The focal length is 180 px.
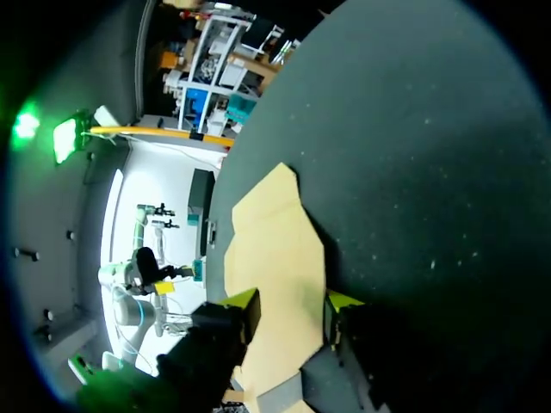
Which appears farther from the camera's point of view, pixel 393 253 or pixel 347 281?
pixel 347 281

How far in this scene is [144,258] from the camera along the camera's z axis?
32.3 cm

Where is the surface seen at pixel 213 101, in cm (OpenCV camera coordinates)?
(-121.1, -196.5, 228.6)

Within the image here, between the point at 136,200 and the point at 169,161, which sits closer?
the point at 136,200

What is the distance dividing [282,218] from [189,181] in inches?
134.19

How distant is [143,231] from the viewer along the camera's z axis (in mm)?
1035

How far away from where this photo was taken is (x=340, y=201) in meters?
0.106

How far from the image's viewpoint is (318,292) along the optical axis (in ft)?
0.335

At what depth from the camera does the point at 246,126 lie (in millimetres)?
380

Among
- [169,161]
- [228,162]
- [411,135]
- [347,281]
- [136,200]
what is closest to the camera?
[411,135]

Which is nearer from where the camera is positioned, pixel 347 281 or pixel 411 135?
pixel 411 135

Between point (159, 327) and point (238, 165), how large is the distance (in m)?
1.698

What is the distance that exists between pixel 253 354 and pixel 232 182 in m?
0.342

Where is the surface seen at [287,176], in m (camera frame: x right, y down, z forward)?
(0.000, -0.039, 0.156)

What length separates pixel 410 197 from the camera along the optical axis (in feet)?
0.218

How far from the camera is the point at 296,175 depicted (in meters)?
0.153

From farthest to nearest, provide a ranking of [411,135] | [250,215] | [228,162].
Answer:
[228,162] > [250,215] > [411,135]

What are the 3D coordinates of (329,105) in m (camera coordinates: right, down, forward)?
(0.034, -0.095, 0.123)

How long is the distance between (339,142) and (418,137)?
57 millimetres

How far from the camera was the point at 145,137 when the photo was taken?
2.393m

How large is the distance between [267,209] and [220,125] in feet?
10.653

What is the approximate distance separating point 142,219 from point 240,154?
1223 mm

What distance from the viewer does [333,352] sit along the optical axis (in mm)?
89
